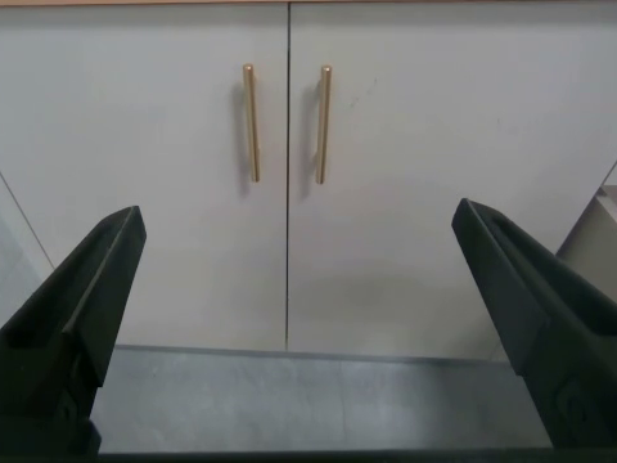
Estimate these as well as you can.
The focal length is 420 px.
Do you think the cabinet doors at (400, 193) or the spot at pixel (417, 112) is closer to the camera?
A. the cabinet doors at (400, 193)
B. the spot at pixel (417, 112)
B
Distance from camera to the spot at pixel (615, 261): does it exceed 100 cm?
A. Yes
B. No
B
